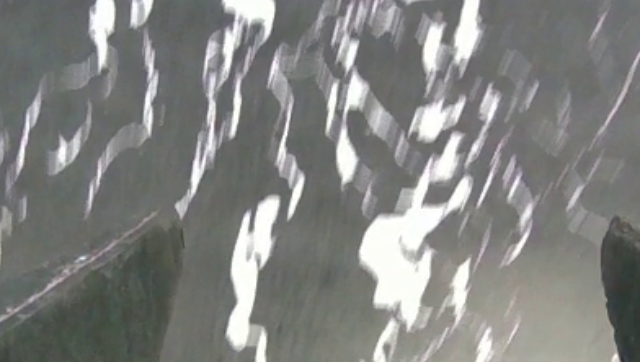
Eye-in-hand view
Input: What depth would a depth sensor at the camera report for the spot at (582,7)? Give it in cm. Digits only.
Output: 30.9
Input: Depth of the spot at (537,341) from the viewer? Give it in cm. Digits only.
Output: 24.0
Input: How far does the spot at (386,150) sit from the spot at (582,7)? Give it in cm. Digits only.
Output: 12.0
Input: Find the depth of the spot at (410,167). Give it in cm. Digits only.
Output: 27.3
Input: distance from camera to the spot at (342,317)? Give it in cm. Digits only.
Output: 24.7
